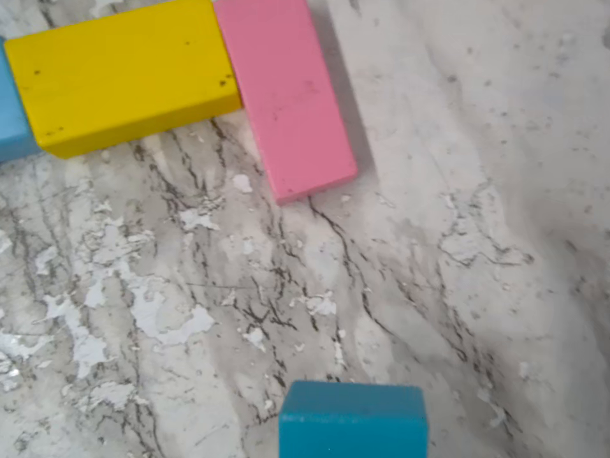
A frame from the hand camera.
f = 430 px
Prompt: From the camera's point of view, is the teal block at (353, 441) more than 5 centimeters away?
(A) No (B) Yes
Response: B

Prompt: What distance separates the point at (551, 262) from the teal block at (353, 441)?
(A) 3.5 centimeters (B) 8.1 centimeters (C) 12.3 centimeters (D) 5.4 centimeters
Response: C

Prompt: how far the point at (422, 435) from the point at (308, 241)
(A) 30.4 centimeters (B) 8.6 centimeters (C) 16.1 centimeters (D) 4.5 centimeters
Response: B

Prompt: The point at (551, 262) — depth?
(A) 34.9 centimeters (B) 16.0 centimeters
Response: B

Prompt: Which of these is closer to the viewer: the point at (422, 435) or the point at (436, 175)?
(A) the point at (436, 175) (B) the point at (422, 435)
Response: B

